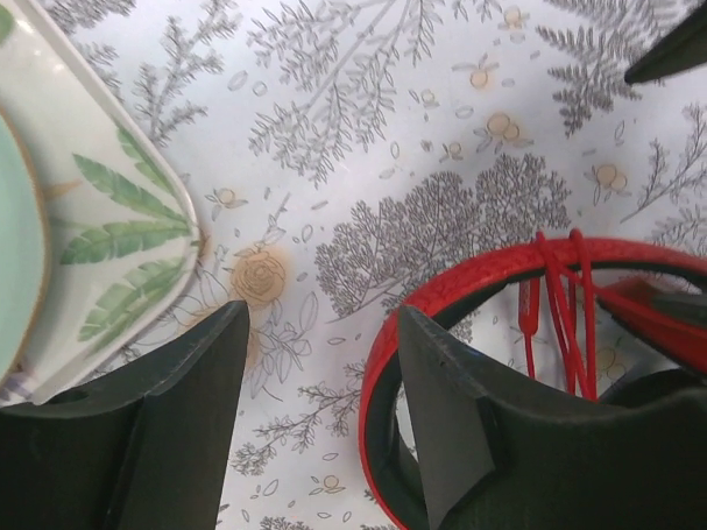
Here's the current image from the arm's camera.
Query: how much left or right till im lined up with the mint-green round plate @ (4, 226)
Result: 0.147 metres left
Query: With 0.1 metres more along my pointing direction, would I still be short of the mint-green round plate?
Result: Nope
